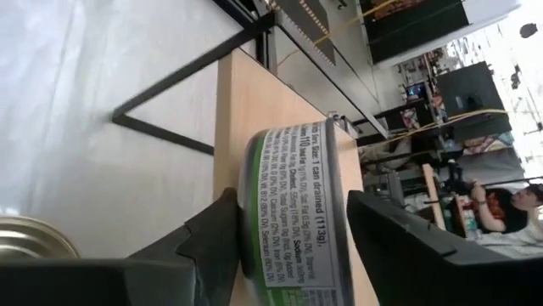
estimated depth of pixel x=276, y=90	19.0 cm
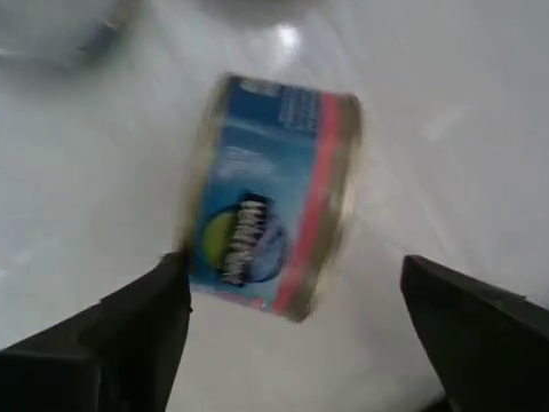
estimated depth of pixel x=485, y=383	7.4 cm
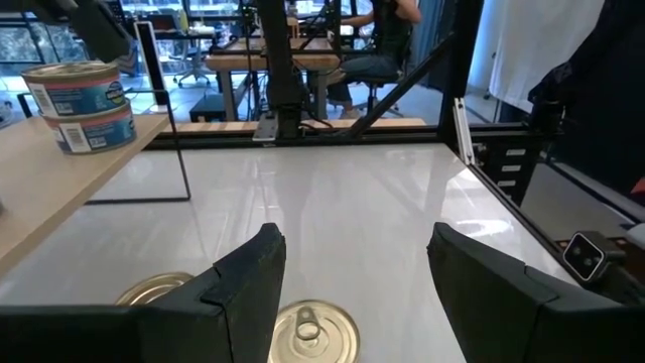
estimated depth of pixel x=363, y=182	60.4 cm
